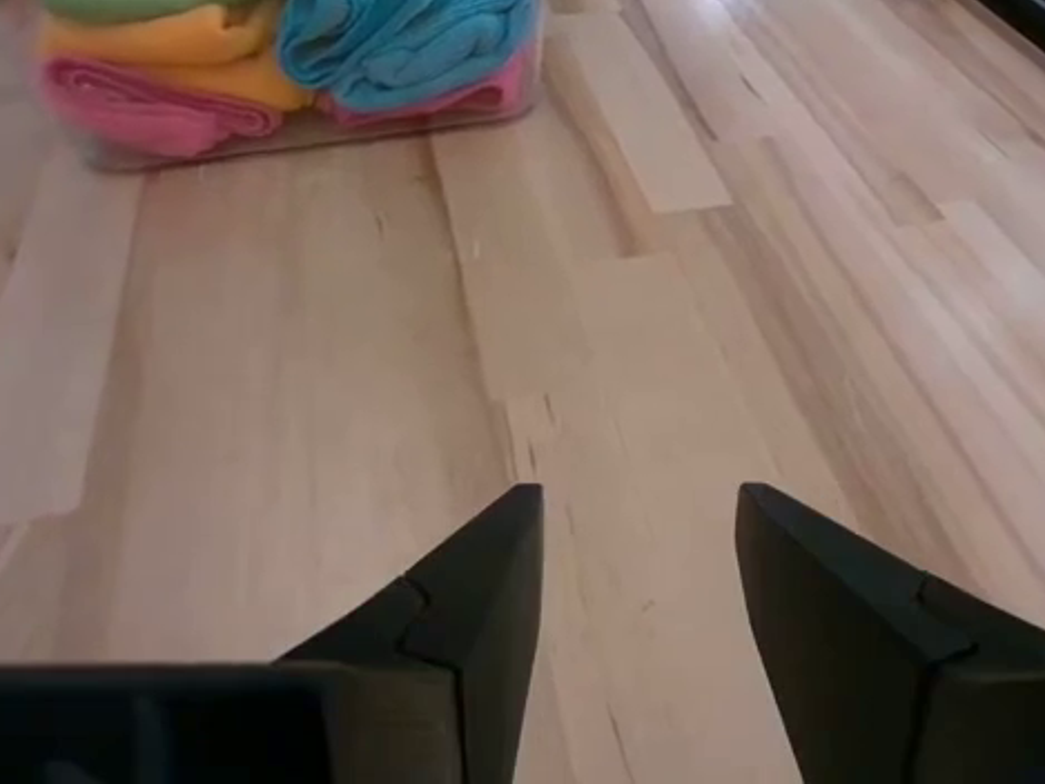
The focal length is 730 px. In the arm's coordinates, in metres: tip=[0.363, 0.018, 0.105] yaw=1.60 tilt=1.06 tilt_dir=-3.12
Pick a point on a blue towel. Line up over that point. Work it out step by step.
Blue towel: pixel (382, 41)
Going straight down, the gripper lands at: (612, 731)
Gap right in the picture: about -0.105 m
Gap up in the picture: about 0.289 m
Picture right, in the arm's axes = (cos(yaw), sin(yaw)) = (cos(1.60), sin(1.60)) = (-0.029, 1.000)
Picture up, in the arm's axes = (-sin(yaw), cos(yaw)) = (-1.000, -0.029)
Move = gap right * picture right + gap up * picture up = -0.105 * (-0.029, 1.000) + 0.289 * (-1.000, -0.029) = (-0.286, -0.113) m
Goal = tip + move = (0.363, 0.018) + (-0.286, -0.113) = (0.077, -0.095) m
Distance to move = sqrt((-0.286)^2 + (-0.113)^2) = 0.308 m
Lined up to begin with (within 0.02 m)? 0.308 >= 0.02, so no
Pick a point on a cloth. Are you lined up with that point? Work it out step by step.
Cloth: pixel (219, 34)
Going straight down, the gripper lands at: (612, 731)
Gap right in the picture: about -0.170 m
Gap up in the picture: about 0.267 m
Picture right, in the arm's axes = (cos(yaw), sin(yaw)) = (cos(1.60), sin(1.60)) = (-0.029, 1.000)
Picture up, in the arm's axes = (-sin(yaw), cos(yaw)) = (-1.000, -0.029)
Move = gap right * picture right + gap up * picture up = -0.170 * (-0.029, 1.000) + 0.267 * (-1.000, -0.029) = (-0.262, -0.178) m
Goal = tip + move = (0.363, 0.018) + (-0.262, -0.178) = (0.101, -0.160) m
Distance to move = sqrt((-0.262)^2 + (-0.178)^2) = 0.317 m
Lined up (within 0.02 m)? 0.317 >= 0.02, so no
